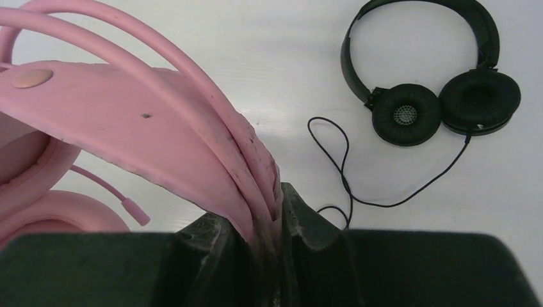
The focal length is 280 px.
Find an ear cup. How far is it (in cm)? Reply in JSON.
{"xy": [408, 107], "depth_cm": 29.8}
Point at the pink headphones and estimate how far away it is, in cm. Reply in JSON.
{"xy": [152, 118], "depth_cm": 8.8}
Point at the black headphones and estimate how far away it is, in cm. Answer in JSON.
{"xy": [476, 105], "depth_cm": 27.9}
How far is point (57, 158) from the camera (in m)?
0.15
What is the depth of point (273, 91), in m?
0.34
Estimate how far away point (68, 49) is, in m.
0.37
